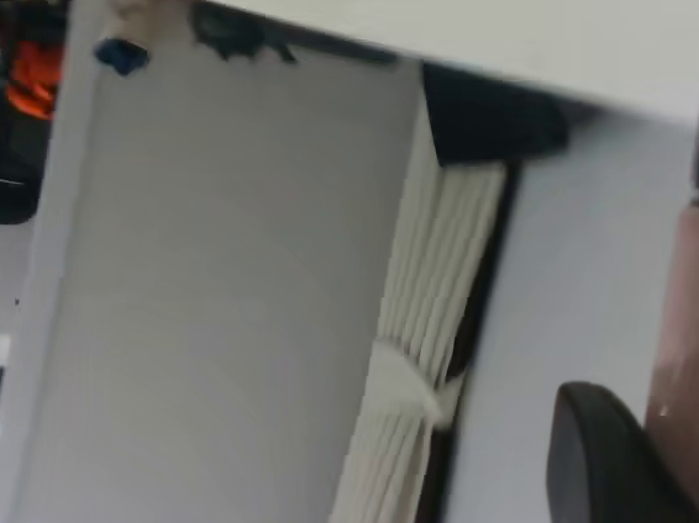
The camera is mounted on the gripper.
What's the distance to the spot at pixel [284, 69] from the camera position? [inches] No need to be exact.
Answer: about 56 in
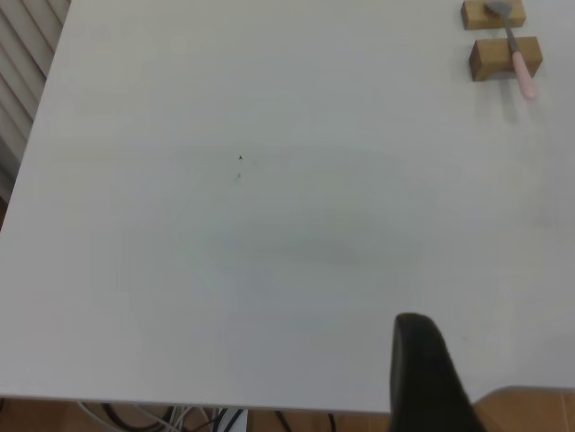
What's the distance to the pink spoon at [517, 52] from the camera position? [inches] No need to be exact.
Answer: about 22 in
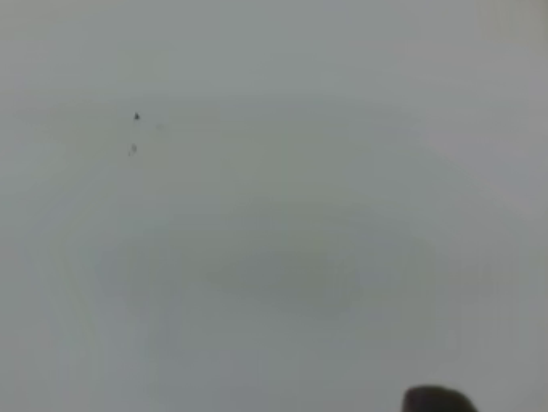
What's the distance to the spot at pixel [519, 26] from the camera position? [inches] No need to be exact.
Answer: about 23 in
